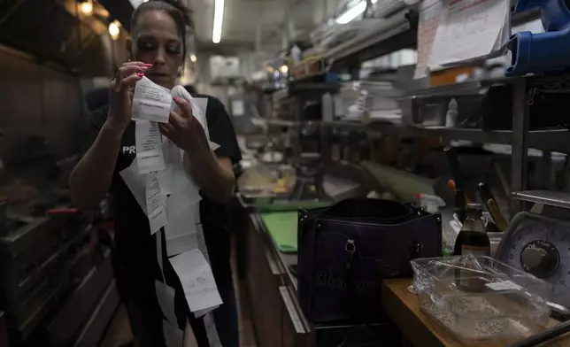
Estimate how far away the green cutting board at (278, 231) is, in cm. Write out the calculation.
Edge pixels: (284, 211), (283, 253)
Actual size ≈ 19.9 cm
Apparent size = √((284 − 283)² + (253 − 211)²) = 42 px
Focal length ≈ 460 px
Depth = focal length × actual size / apparent size = 460 × 19.9 / 42 = 218.0 cm
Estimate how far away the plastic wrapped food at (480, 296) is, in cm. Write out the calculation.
Edge pixels: (417, 296), (551, 288)
Actual size ≈ 27.6 cm
Apparent size = √((551 − 417)² + (296 − 288)²) = 134 px
Depth = focal length × actual size / apparent size = 460 × 27.6 / 134 = 94.7 cm
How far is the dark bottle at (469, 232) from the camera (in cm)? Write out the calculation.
Edge pixels: (472, 203), (472, 253)
Actual size ≈ 12.5 cm
Apparent size = 253 − 203 = 50 px
Depth = focal length × actual size / apparent size = 460 × 12.5 / 50 = 115.0 cm
